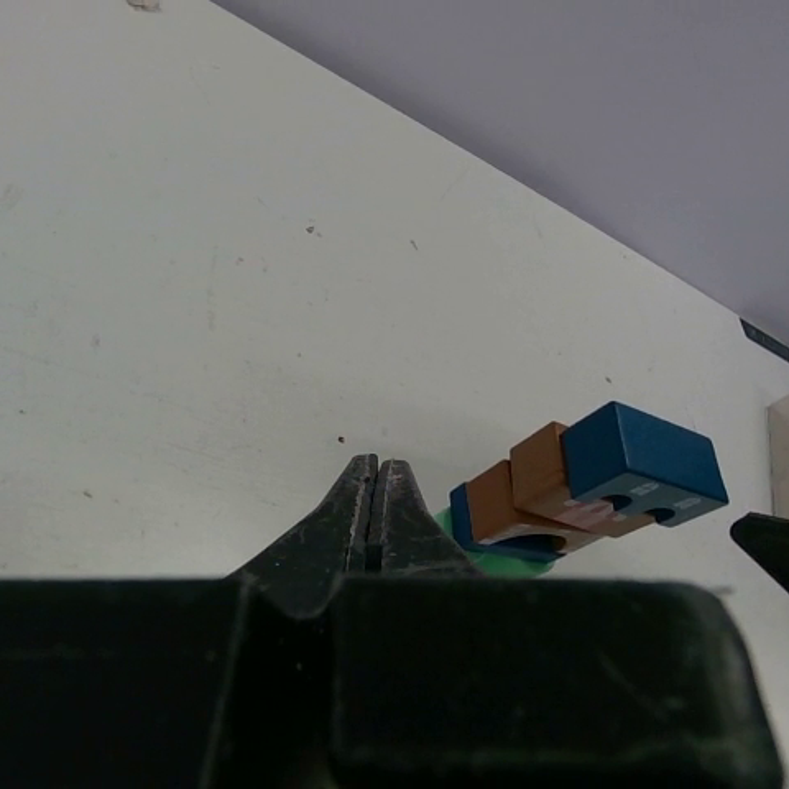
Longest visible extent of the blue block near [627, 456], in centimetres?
7

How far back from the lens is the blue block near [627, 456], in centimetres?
23

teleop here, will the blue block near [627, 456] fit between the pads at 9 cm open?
yes

